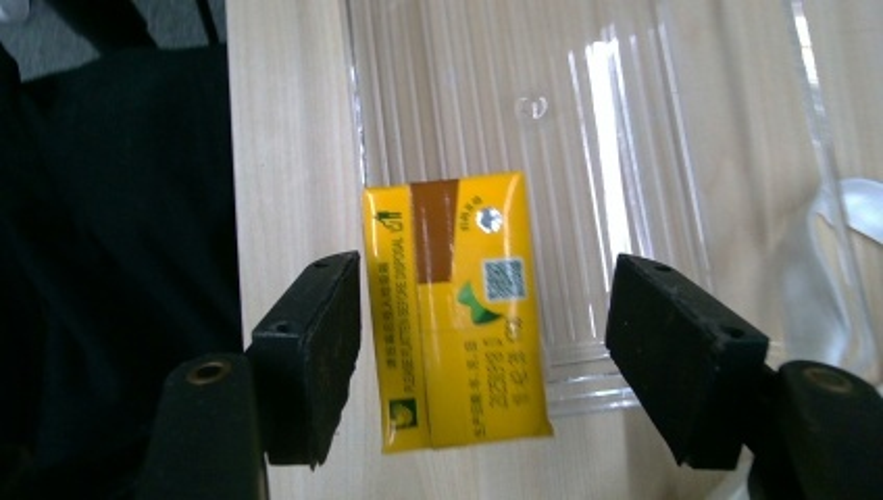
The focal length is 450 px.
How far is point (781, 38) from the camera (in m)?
0.237
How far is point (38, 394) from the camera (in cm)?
23.6
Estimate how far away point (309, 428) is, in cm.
7.0
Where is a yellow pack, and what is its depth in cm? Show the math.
Pixel: (448, 259)
Endpoints: (440, 182), (467, 441)
Size in pixels = √((467 - 440)² + (441 - 182)²) = 260 px
True size ≈ 5.9 cm
Depth = focal length · true size / size in pixels = 450 · 5.9 / 260 = 10.2 cm
